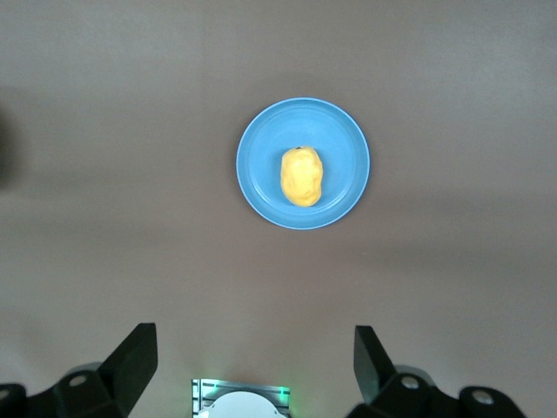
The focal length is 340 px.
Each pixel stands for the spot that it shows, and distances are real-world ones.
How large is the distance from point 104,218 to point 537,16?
711mm

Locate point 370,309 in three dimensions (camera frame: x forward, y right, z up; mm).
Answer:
(590, 157, -174)

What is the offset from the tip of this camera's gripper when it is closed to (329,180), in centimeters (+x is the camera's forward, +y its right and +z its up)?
(36.2, 8.7, 10.6)

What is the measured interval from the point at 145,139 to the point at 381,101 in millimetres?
364

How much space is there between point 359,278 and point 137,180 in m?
0.403

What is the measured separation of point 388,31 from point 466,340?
53.0 centimetres

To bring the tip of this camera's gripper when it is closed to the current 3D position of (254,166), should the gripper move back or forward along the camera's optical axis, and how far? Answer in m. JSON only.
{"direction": "forward", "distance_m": 0.360}

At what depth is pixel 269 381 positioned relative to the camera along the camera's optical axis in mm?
645

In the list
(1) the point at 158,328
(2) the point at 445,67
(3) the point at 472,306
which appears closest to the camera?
(2) the point at 445,67

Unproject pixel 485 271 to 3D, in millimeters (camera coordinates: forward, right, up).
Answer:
(558, 342, -102)

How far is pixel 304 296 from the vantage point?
59.0 cm

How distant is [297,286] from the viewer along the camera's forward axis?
585mm

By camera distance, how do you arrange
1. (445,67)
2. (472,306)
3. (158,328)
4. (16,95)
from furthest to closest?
(158,328)
(472,306)
(16,95)
(445,67)

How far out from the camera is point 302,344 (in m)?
0.617

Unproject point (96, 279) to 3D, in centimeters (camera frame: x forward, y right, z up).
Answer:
(60.2, -33.2, -12.4)

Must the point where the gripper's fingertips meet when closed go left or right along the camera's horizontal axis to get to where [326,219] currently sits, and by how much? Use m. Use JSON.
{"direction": "right", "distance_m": 0.084}

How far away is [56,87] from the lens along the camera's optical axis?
1.674 ft

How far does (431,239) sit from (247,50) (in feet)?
1.346

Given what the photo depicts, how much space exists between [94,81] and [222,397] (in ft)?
1.987

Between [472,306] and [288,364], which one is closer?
[472,306]

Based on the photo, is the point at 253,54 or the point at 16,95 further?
the point at 16,95

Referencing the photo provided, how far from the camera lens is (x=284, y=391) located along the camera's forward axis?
0.650 metres

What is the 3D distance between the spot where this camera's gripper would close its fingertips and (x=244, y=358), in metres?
0.521

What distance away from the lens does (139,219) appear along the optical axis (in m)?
0.565

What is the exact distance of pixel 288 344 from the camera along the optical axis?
61.9 centimetres

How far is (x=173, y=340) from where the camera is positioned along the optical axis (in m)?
0.631

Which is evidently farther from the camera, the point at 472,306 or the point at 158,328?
the point at 158,328
